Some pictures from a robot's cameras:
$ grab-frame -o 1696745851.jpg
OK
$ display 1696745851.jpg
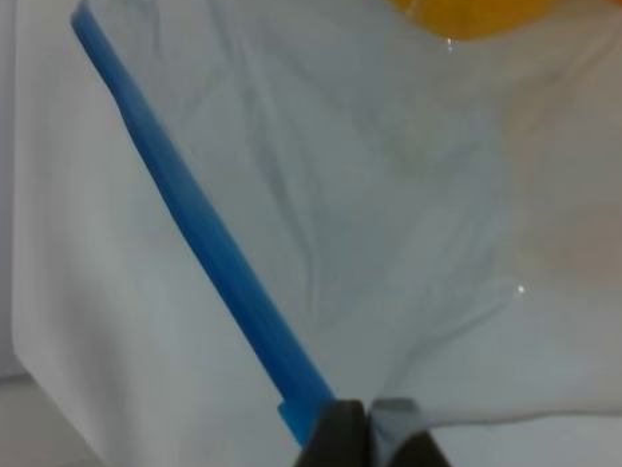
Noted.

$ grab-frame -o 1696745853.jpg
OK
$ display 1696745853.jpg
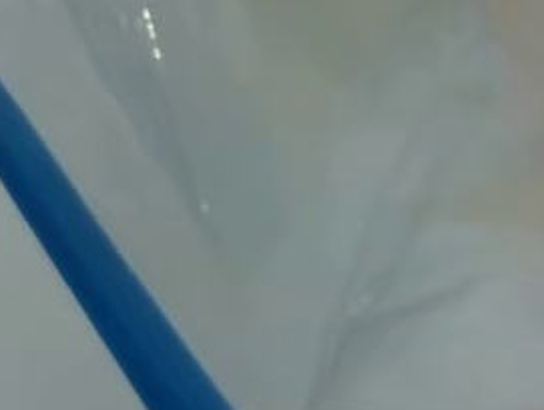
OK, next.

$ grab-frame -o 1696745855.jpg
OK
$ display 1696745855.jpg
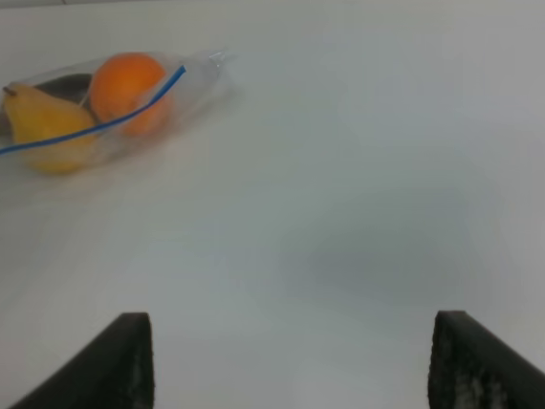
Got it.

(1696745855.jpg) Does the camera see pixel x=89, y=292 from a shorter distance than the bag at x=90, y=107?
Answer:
Yes.
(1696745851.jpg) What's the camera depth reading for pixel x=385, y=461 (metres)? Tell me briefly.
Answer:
The camera is 0.096 meters from pixel x=385, y=461.
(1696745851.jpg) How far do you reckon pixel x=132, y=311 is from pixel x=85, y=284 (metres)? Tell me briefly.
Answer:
I'd say 0.080 meters.
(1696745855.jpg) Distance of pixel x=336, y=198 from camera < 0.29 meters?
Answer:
No.
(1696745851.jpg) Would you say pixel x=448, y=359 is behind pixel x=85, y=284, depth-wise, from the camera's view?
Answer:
No.
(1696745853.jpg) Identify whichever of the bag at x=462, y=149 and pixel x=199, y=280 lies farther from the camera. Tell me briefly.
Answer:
It would be pixel x=199, y=280.
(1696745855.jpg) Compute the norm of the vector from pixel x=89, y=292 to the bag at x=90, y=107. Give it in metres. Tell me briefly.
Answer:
approx 0.180 meters
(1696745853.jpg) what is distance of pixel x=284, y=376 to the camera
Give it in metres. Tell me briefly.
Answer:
0.304 meters, roughly.
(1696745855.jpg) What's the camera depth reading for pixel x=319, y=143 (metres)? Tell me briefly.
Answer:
Its depth is about 0.534 meters.
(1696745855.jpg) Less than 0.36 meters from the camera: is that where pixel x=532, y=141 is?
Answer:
No.
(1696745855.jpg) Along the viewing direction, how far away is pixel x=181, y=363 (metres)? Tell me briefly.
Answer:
It's 0.411 meters away.
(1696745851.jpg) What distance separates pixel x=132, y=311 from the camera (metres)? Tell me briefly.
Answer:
Somewhere near 0.523 meters.
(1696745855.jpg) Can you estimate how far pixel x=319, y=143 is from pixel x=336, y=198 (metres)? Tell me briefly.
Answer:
Straight line: 0.069 meters.
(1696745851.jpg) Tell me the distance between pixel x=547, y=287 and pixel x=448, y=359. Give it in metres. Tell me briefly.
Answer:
Estimated: 0.050 meters.
